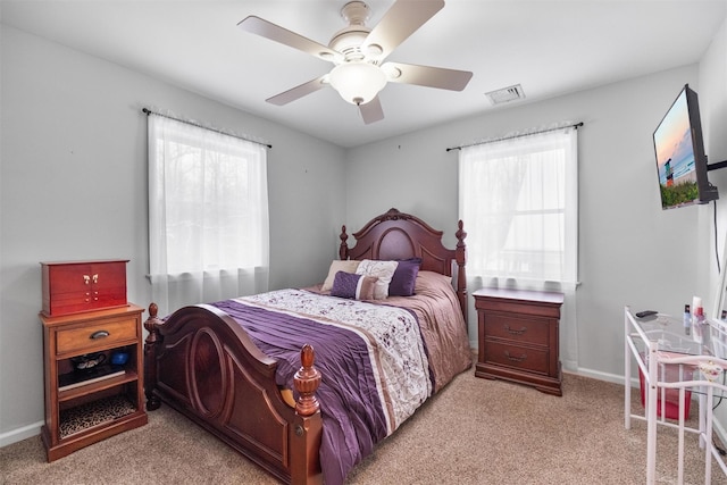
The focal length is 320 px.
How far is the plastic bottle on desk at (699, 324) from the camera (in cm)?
170.1
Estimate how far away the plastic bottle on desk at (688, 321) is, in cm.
179.0
